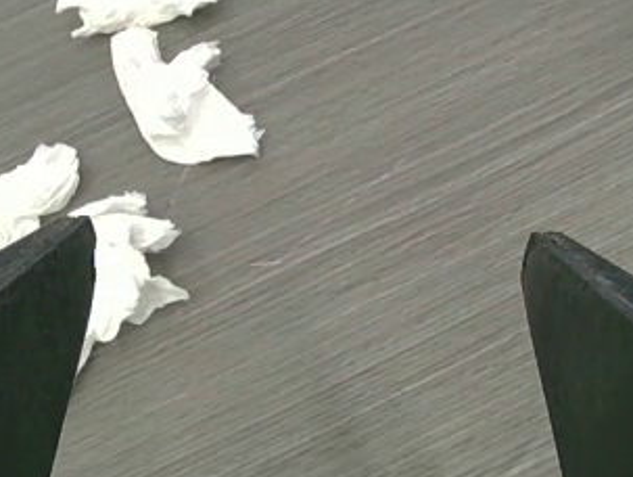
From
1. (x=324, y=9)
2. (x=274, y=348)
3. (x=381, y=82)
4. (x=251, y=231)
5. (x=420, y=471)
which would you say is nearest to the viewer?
(x=420, y=471)

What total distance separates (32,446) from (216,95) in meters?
0.249

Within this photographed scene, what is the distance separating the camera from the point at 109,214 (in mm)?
322

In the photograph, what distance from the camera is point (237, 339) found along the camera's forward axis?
31.0 centimetres

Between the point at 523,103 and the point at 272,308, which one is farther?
the point at 523,103

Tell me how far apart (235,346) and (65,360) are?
17.2 cm

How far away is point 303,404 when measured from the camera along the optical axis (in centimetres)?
29.3

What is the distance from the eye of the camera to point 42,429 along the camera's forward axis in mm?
128

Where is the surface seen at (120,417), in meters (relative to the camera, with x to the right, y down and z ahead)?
(-0.071, 0.064, 0.305)

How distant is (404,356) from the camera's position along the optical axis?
29.3 cm

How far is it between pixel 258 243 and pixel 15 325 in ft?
0.705

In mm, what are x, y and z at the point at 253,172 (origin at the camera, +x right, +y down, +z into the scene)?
(-26, -28, 347)

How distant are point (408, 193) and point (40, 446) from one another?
0.718 feet

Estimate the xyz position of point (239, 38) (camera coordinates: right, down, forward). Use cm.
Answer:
(-3.7, -9.7, 38.9)

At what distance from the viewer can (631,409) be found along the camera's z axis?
0.332ft

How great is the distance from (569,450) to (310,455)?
167mm

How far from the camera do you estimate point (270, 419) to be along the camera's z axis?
0.292 m

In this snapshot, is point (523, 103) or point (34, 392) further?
point (523, 103)

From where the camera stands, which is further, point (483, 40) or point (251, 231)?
point (483, 40)

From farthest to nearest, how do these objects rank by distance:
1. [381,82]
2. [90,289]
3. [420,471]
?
[381,82] → [420,471] → [90,289]

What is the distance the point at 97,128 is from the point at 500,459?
23.0cm

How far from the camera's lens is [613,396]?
4.23 inches

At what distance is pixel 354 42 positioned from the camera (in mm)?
373
